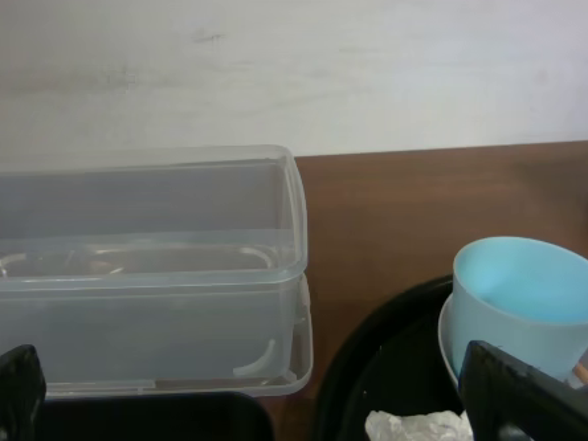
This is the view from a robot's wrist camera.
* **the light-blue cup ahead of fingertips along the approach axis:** 14.7 centimeters
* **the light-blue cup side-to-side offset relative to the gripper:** 17.6 centimeters to the right
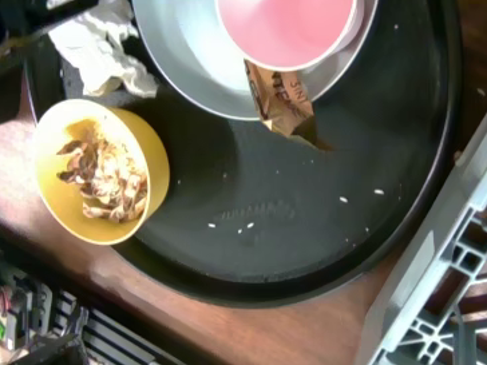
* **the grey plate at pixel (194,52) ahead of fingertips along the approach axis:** 28.7 centimeters
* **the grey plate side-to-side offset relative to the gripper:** 8.0 centimeters to the left
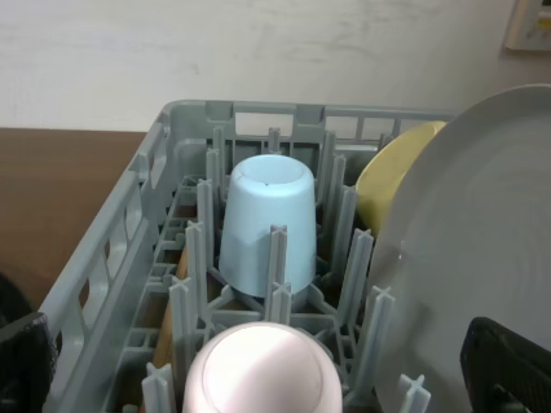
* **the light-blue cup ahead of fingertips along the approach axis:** 17.6 centimeters
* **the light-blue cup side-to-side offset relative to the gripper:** 1.2 centimeters to the right
